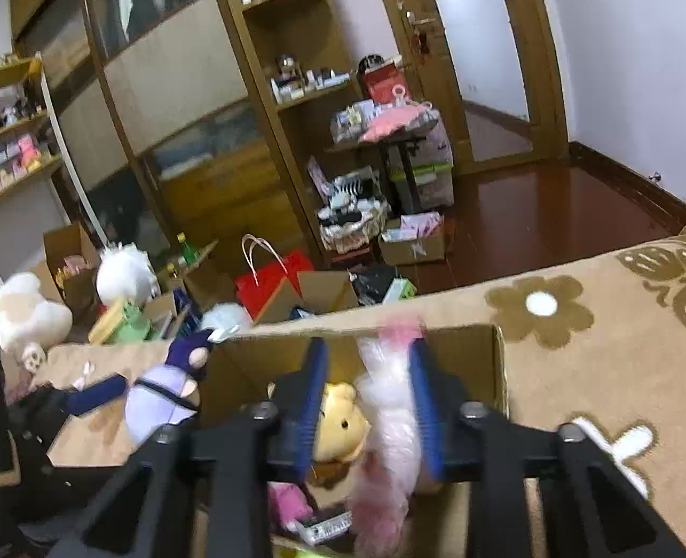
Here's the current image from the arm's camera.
Prompt: Now determine: pixel (599, 352) or pixel (235, 181), which is farther from the camera?
Response: pixel (235, 181)

Prompt: What's the z-distance of pixel (168, 269) from the camera?
Response: roughly 1174 mm

Prompt: how far is it pixel (235, 181) to pixel (548, 29)
Response: roughly 1865 mm

Prompt: Distance of pixel (284, 53) from the lens?
Response: roughly 1149 mm

